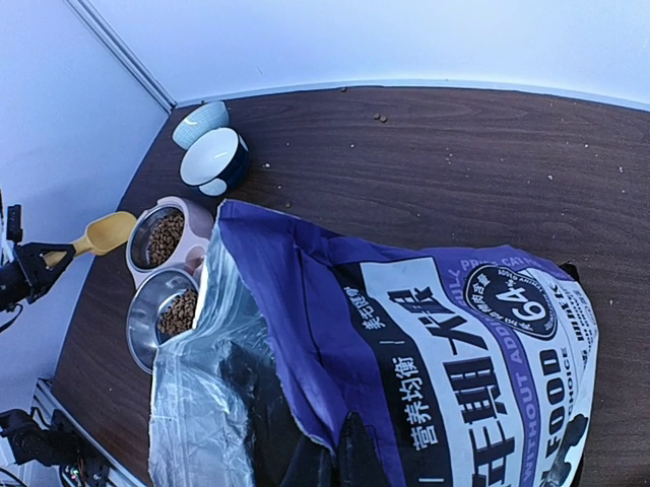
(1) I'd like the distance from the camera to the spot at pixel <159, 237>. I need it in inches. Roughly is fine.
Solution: 20 inches
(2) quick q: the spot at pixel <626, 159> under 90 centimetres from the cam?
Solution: yes
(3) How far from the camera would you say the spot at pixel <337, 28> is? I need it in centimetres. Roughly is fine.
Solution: 48 centimetres
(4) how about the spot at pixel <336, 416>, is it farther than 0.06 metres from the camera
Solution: yes
